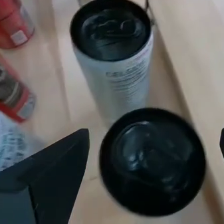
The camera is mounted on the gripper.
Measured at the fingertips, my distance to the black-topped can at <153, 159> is 0.4 in.
